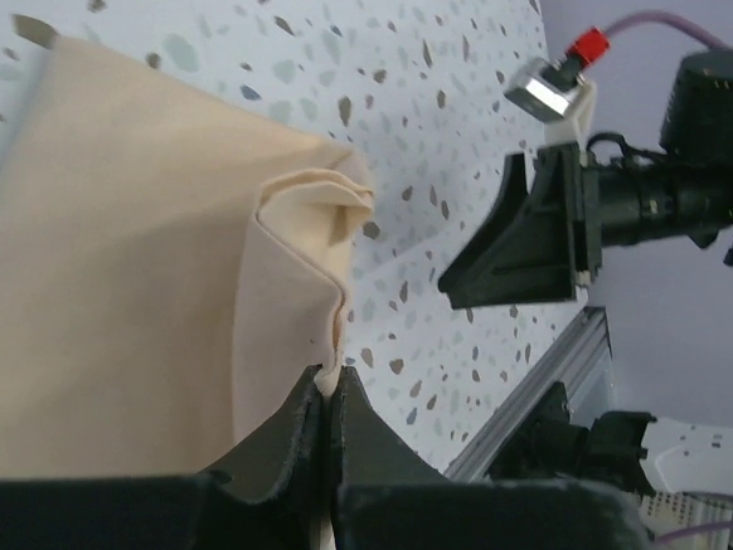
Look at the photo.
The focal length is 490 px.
Find the real distance, not the image one, between point <221, 15> and point <472, 74>. Measure in mm. Answer: 312 millimeters.
Estimate the camera's range to point <178, 285>. Measure in mm. Answer: 292 millimeters.
Find the depth of point <595, 262>. Measure in mm. Answer: 325 millimeters.
Say the depth of point <111, 137>. Measure in mm. Answer: 271 millimeters.
Please estimate how far point <178, 285> lies from point <111, 137>. Measure in mm. Answer: 90 millimeters.
Of point <472, 74> and point <304, 73>, which is a longer way from the camera? Answer: Point <472, 74>.
